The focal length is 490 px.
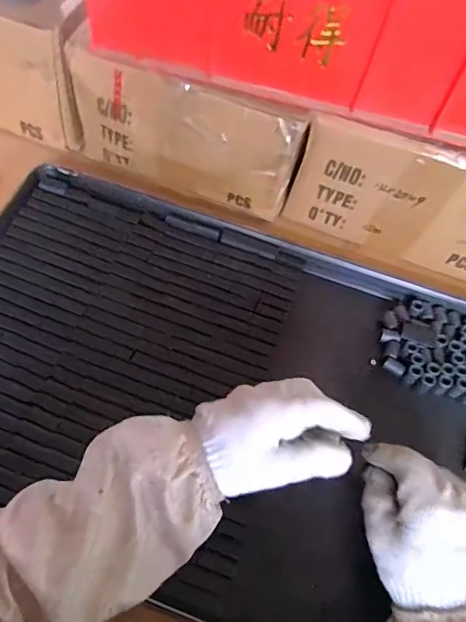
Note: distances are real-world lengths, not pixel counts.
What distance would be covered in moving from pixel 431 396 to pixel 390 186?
0.701ft

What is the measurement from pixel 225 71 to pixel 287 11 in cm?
7.5

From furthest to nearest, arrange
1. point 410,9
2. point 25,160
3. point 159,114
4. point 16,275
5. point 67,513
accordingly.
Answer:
point 25,160
point 159,114
point 16,275
point 410,9
point 67,513

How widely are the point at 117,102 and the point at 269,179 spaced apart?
0.181 m

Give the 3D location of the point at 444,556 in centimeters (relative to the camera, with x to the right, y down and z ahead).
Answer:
(14.6, 17.2, 33.5)

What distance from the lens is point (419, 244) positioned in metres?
0.581

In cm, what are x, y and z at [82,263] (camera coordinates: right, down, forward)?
(-16.1, -4.6, 52.4)

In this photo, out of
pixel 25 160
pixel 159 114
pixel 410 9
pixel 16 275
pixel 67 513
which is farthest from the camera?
pixel 25 160

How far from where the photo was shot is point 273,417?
347 millimetres

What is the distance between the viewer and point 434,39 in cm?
45.0

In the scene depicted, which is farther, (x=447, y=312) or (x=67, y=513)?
(x=447, y=312)

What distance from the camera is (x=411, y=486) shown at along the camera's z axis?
1.173ft

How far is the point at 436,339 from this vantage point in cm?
53.3

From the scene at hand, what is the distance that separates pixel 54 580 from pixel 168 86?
469 millimetres

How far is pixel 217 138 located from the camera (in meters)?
0.554

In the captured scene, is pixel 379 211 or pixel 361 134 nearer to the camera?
pixel 361 134

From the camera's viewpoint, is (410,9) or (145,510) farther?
(410,9)

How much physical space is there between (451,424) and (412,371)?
0.062 metres

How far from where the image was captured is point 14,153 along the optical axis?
625 millimetres

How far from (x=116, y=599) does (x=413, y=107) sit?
1.565 ft

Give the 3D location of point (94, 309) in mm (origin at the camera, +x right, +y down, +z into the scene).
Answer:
(-144, 2, 501)

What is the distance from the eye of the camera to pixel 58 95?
0.585m

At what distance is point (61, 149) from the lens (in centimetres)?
63.8
